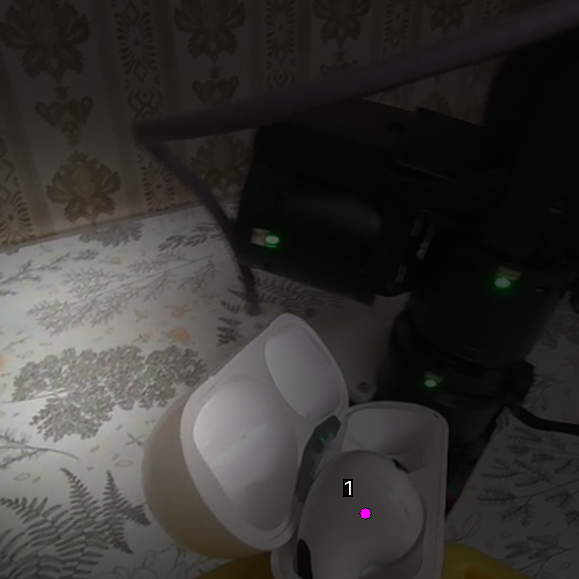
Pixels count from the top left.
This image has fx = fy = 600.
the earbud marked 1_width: 1.5 centimetres.
